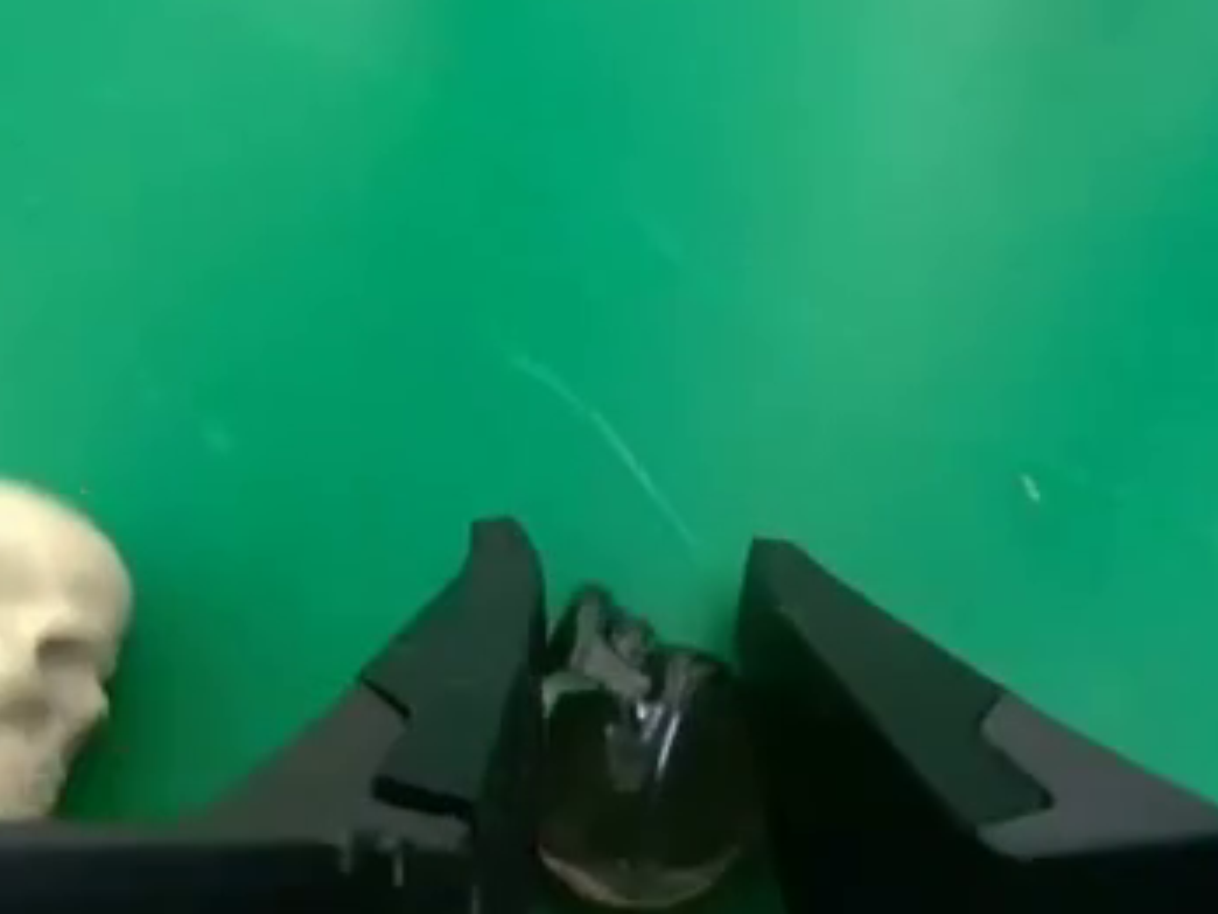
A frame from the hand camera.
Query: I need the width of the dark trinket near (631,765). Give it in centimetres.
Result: about 1.6 centimetres
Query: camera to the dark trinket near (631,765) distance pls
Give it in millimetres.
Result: about 87 millimetres
